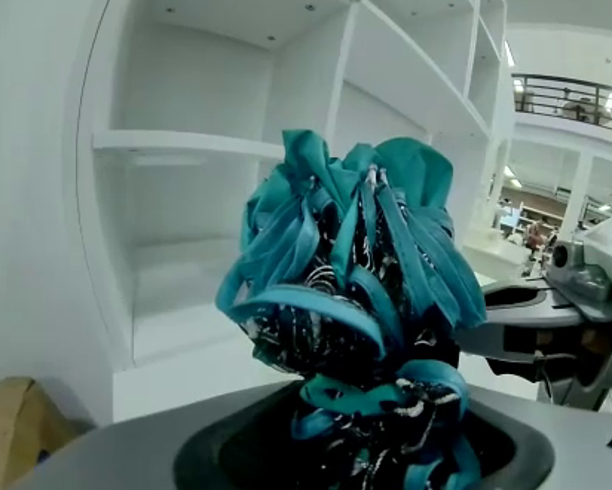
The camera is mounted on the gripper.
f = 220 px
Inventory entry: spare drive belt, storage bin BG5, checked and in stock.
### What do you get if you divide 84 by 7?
84 divided by 7 is 12.

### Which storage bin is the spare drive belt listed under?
The spare drive belt is listed under bin BG5.

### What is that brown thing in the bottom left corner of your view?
It looks like a cardboard box.

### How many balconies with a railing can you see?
One.

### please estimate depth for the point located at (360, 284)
around 8.2 cm

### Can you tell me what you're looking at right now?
I see a bunched-up bundle of teal and black patterned fabric in front of empty white shelves, with a larger indoor space in the background.

